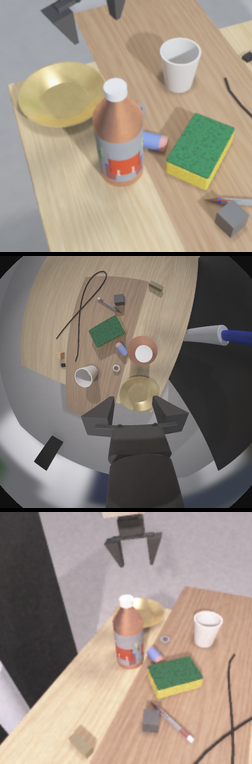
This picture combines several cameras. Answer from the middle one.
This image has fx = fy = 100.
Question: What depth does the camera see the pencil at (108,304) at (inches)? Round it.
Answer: 11 in

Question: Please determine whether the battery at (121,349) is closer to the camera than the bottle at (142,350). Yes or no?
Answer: No

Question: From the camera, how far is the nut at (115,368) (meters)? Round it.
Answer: 0.37 m

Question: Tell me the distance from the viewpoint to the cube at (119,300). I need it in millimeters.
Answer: 252 mm

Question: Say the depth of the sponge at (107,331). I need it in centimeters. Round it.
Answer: 29 cm

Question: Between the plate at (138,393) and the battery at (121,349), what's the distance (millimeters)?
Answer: 189 mm

